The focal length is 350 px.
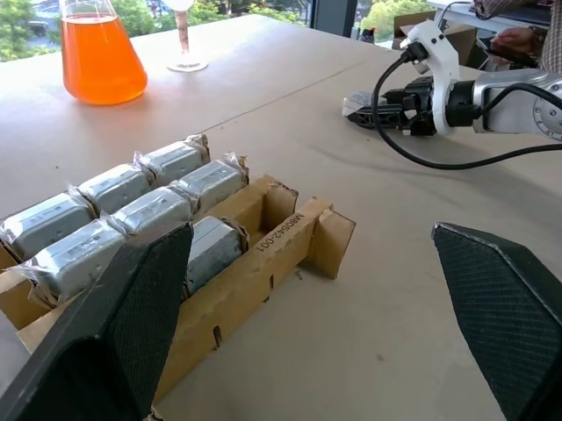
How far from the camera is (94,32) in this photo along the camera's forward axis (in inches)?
14.94

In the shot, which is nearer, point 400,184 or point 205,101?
point 400,184

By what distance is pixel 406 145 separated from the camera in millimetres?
382

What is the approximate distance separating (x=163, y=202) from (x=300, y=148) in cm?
18.2

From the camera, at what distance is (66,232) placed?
0.686 ft

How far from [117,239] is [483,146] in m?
0.383

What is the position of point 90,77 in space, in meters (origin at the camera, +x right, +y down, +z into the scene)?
(-0.221, -0.156, 0.397)

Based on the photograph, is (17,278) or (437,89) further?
(437,89)

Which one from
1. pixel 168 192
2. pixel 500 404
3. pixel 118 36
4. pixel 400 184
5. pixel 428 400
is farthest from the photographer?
pixel 118 36

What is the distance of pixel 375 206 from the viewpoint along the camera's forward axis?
29.4 cm

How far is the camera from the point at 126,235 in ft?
0.644

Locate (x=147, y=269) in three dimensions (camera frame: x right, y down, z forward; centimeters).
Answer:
(-2.7, 1.2, 7.1)

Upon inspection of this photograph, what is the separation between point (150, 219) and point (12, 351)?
0.313ft

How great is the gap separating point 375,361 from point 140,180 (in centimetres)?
19.0

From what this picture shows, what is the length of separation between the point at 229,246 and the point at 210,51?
51.0 cm

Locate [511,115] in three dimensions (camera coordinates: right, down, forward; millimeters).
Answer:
(211, -89, 315)

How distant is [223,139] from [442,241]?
0.303 meters

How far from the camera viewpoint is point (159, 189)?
0.226 metres

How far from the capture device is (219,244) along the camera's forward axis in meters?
0.188

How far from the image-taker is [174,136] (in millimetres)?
366

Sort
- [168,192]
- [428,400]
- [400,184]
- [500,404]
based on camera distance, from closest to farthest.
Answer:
[500,404] < [428,400] < [168,192] < [400,184]

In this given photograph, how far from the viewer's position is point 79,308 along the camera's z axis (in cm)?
6.0

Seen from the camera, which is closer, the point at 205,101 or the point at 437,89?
the point at 437,89
